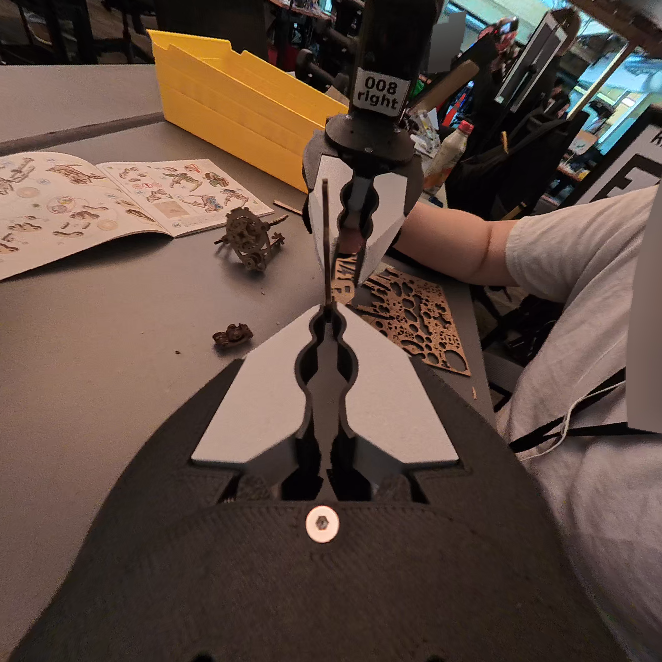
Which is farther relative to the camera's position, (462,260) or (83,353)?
(462,260)

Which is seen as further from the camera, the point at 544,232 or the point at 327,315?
the point at 544,232

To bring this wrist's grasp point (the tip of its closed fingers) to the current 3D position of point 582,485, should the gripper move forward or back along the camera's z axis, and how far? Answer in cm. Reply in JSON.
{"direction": "forward", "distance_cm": 10.7}

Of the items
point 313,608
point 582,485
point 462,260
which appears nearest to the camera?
point 313,608

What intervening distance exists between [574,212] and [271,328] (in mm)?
407

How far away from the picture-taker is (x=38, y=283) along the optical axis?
0.214 m

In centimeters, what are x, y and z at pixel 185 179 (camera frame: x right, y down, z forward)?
(-19.4, -20.2, 37.0)

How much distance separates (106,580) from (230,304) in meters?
0.240

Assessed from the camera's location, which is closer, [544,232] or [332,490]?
[332,490]

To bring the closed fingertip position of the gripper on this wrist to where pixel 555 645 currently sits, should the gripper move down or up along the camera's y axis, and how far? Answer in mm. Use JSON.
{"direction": "down", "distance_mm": 57}

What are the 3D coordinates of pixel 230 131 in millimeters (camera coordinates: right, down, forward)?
(-157, -313, 436)

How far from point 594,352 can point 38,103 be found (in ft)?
2.413

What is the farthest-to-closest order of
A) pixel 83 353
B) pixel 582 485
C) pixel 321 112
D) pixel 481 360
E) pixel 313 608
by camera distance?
1. pixel 321 112
2. pixel 481 360
3. pixel 582 485
4. pixel 83 353
5. pixel 313 608

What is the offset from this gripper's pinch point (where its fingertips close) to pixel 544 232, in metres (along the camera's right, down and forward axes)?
(0.285, -0.117, 0.217)

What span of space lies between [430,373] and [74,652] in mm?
89

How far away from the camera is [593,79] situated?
4.860 metres

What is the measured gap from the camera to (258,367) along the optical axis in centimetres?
9.2

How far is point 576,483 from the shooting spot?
0.265m

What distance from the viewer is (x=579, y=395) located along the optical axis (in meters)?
0.298

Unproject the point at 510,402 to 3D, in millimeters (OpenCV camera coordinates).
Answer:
(260, 103, 401)

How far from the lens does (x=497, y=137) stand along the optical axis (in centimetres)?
153.8

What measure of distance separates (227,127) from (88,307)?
37.0 centimetres

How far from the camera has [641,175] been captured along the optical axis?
0.549 m

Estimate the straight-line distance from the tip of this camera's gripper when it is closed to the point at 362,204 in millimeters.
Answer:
134

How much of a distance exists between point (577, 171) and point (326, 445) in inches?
212.17

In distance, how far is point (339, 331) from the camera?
122 millimetres

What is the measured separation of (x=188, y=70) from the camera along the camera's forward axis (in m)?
0.391
